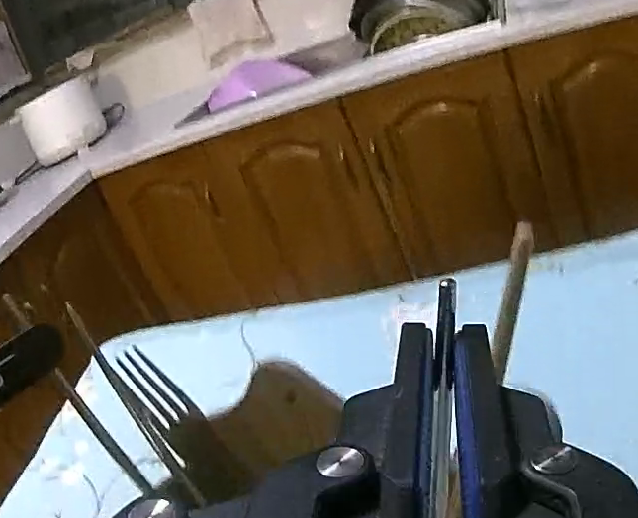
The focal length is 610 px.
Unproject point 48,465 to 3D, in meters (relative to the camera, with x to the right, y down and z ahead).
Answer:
(-0.273, 0.207, 0.539)

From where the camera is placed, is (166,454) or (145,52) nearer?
(166,454)

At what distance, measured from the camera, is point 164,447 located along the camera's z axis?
254mm

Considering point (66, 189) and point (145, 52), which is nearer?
point (66, 189)

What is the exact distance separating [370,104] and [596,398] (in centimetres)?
95.1

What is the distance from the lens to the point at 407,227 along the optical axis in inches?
53.00

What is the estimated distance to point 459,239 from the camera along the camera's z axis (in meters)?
1.327

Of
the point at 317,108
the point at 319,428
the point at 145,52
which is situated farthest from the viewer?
the point at 145,52

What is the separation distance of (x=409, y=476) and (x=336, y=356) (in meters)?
0.436

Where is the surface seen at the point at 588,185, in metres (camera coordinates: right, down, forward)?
(0.558, -0.148, 1.178)

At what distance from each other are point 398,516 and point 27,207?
1.561m

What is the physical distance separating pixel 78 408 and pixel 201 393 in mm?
312

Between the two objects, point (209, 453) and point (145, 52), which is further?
point (145, 52)

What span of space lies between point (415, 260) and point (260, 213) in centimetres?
37.6

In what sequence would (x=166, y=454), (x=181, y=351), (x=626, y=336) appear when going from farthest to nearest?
1. (x=181, y=351)
2. (x=626, y=336)
3. (x=166, y=454)

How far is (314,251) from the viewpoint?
1445mm

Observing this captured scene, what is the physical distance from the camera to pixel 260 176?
1.372 m

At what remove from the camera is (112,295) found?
1.513 meters

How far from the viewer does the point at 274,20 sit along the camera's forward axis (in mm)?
1713

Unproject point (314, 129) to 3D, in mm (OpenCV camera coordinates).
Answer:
(-13, -273, 1273)

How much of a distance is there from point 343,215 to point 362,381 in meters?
0.920

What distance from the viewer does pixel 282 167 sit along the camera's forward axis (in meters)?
1.343

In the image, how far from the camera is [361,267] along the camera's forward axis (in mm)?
1434
